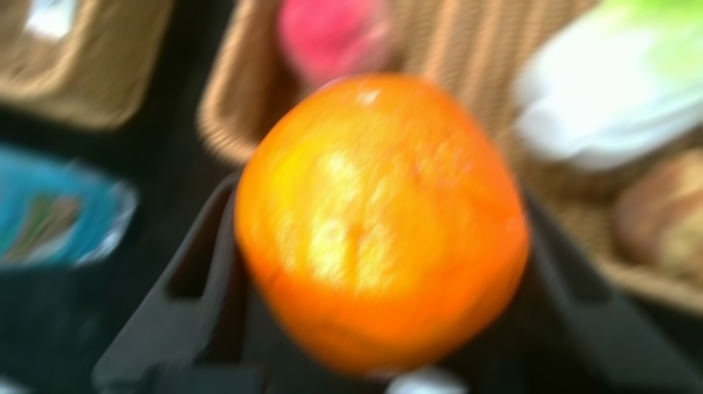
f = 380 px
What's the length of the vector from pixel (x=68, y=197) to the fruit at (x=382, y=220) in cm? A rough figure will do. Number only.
20

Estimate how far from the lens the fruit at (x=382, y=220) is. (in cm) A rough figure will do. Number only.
7

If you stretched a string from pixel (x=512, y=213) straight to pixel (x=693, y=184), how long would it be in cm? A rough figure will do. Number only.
18

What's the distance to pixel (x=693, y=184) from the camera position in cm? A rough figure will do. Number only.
19

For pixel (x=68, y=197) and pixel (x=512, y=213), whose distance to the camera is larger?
pixel (x=68, y=197)

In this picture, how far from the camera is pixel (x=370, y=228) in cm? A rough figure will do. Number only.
7

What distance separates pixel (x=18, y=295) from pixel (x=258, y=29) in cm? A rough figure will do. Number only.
25

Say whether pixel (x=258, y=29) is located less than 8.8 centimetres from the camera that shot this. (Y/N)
N

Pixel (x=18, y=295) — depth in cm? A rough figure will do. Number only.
26

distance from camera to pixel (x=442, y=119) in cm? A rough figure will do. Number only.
9

